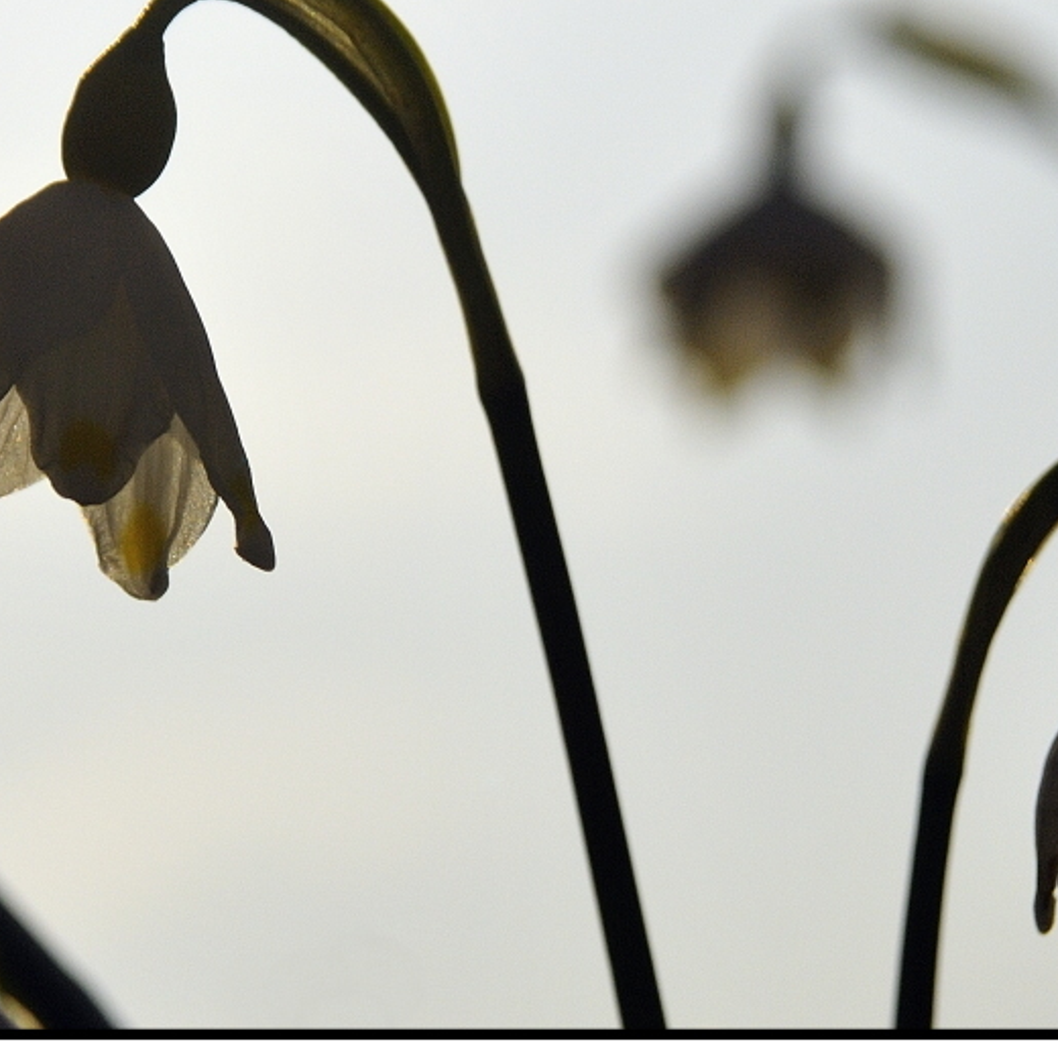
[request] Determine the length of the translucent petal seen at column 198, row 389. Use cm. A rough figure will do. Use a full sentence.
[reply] Measured along its longest side, the translucent petal seen at column 198, row 389 is about 2 cm.
